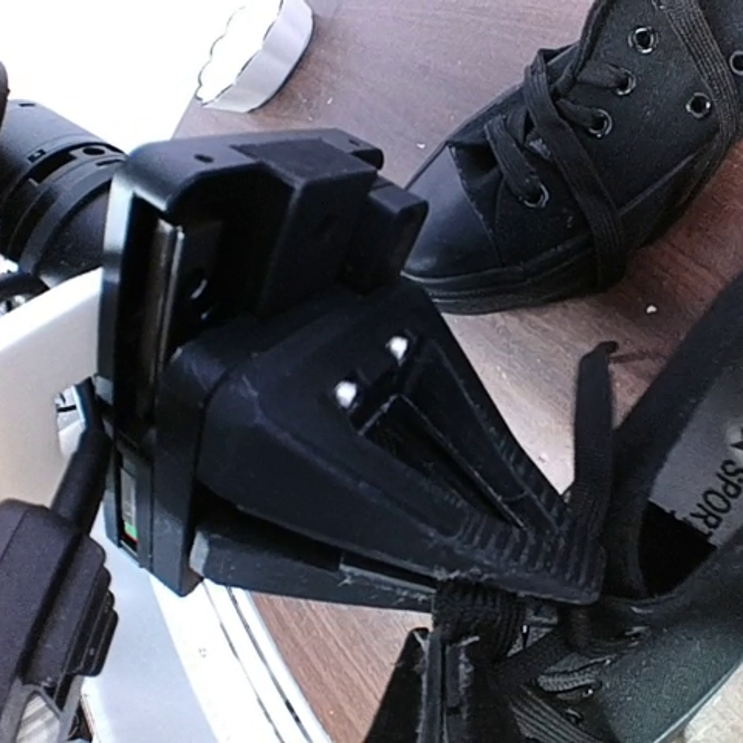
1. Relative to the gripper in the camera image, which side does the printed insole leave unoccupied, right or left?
left
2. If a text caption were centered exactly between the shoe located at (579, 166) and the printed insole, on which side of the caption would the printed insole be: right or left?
right
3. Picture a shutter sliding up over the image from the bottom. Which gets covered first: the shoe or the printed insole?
the printed insole
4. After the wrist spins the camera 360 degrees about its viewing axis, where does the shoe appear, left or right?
right
